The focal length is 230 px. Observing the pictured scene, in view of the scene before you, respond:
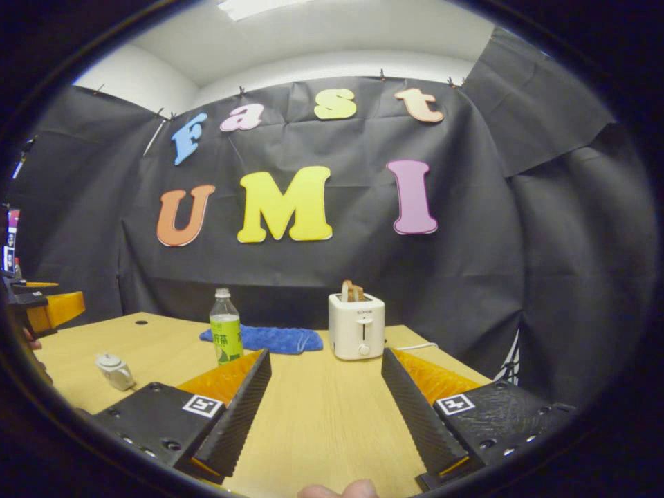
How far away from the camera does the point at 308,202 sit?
2.485 feet

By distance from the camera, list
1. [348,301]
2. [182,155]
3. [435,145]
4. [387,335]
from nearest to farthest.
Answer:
[348,301]
[387,335]
[435,145]
[182,155]

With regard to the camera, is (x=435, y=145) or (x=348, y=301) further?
(x=435, y=145)

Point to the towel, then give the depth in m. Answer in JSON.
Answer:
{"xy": [270, 339], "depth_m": 0.575}

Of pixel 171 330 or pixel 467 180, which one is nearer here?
pixel 171 330

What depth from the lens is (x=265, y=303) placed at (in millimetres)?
720

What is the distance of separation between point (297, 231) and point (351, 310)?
388mm

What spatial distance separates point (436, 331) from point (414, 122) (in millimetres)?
944

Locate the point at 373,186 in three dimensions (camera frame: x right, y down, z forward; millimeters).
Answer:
(145, -246, 729)

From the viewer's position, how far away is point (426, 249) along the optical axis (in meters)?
0.668

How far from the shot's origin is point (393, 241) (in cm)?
68.2

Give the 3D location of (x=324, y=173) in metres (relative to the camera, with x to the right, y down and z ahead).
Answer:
(-0.028, -0.317, 0.771)

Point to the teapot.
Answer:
(115, 371)

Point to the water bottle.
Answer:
[225,336]

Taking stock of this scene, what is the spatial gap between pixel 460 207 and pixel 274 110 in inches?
38.68

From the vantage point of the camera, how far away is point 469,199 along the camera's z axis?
659 mm

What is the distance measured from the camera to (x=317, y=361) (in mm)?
479

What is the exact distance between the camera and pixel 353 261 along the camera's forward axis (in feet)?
2.304

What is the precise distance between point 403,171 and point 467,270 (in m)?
0.441

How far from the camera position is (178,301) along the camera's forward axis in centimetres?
74.2
